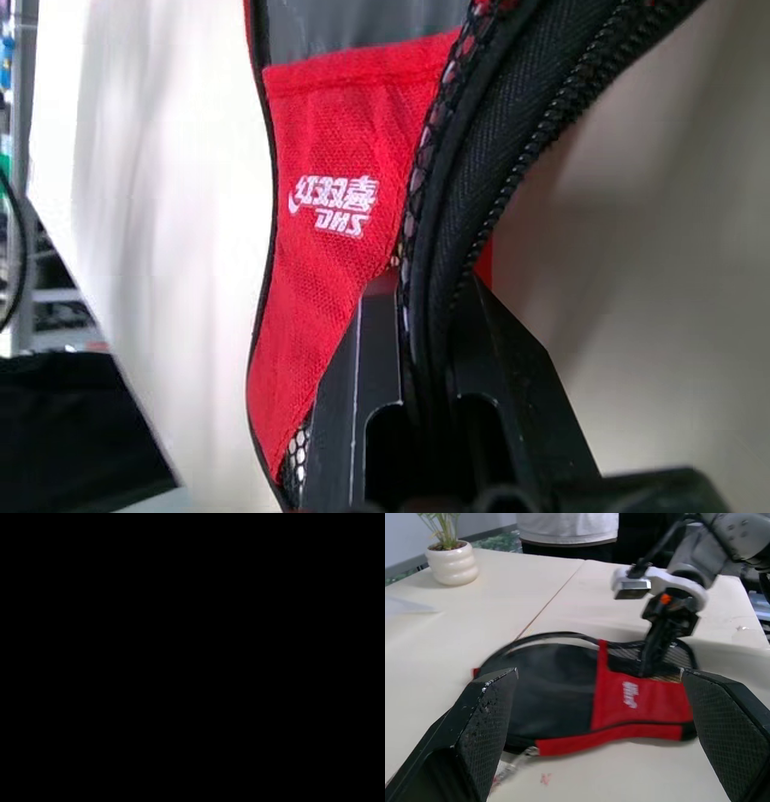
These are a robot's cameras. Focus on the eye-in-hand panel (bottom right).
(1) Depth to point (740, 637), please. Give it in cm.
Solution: About 38.3 cm
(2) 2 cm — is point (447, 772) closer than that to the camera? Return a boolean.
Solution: False
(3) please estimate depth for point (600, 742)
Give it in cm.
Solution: About 23.0 cm
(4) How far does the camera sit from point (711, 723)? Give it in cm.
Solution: About 7.9 cm
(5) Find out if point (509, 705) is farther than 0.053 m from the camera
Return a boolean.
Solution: True
